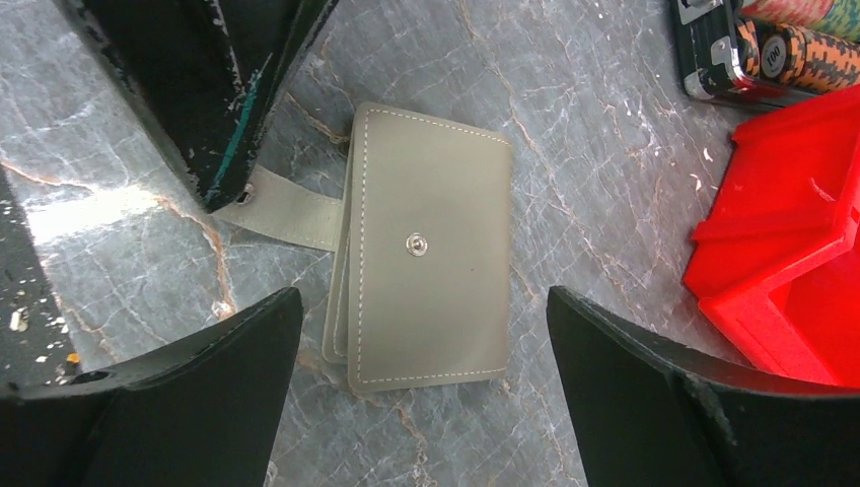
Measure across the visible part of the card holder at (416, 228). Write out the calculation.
True size ≈ 10.7 cm
Opposite edges: (361, 391), (366, 104)
Apparent size = √((366 - 361)² + (391 - 104)²) = 287 px
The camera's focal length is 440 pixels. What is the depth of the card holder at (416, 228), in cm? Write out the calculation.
Distance = focal length · true size / apparent size = 440 · 10.7 / 287 = 16.4 cm
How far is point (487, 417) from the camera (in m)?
0.20
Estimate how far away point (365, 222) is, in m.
0.16
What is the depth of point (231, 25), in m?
0.10
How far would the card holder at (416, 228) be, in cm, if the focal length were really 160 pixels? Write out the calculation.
Distance = focal length · true size / apparent size = 160 · 10.7 / 287 = 6.0 cm
